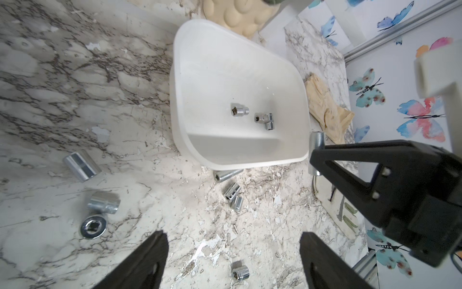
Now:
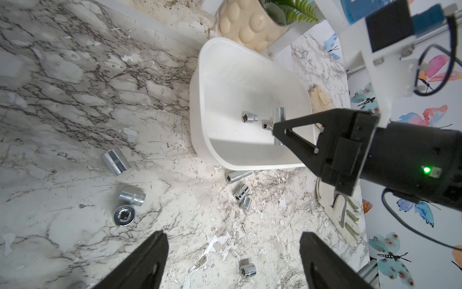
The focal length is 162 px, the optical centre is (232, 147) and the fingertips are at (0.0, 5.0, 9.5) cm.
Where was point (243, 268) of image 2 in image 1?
[235, 272]
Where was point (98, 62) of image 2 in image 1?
[57, 51]
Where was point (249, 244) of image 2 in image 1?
[242, 245]
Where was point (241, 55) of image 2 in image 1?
[227, 40]
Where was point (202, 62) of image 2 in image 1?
[179, 48]
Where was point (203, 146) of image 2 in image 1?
[183, 145]
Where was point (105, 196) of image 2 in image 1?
[73, 205]
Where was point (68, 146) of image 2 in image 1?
[23, 150]
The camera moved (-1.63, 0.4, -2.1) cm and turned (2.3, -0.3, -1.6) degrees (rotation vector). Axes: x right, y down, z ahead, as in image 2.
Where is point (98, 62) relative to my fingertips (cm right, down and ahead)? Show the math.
Same point in image 1: (57, 51)
Lens distortion: small
With the camera's turn undone = (57, 51) rotated by (-2.3, 0.3, 1.6) degrees = (65, 55)
Parallax in x = 65 - 98 = -33 px
Pixels from centre = 65 - 232 = -167 px
Depth = (focal length * move right - pixels from centre * move ahead) / parallax = (162 * (-1.63) - (-167) * (-2.1)) / (-33) = (-264.06 - 350.7) / (-33) = -614.76 / (-33) = 18.6 cm
Right of the camera ~ -15.5 cm
Down from the camera ~ -9.2 cm
Offset = (right, down, depth) - fingertips = (-15.5, -9.2, 18.6) - (0.0, 5.0, 9.5) = (-15.5, -14.2, 9.1) cm
Between the fingers? no
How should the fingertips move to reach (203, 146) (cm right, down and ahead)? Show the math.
Same point in image 1: (183, 145)
Lens distortion: small
With the camera's turn undone = (183, 145) rotated by (-2.3, 0.3, 1.6) degrees = (184, 150)
Parallax in x = 184 - 203 = -19 px
Pixels from centre = 184 - 232 = -48 px
Depth = (focal length * move right - pixels from centre * move ahead) / parallax = (162 * (-1.63) - (-48) * (-2.1)) / (-19) = (-264.06 - 100.8) / (-19) = -364.86 / (-19) = 19.2 cm
Right of the camera = (x - centre x) * depth / focal length = (203 - 232) * 19.2 / 162 = -3.4 cm
Down from the camera = (y - centre y) * depth / focal length = (146 - 147) * 19.2 / 162 = -0.1 cm
Offset = (right, down, depth) - fingertips = (-3.4, -0.1, 19.2) - (0.0, 5.0, 9.5) = (-3.4, -5.1, 9.7) cm
Between the fingers? no
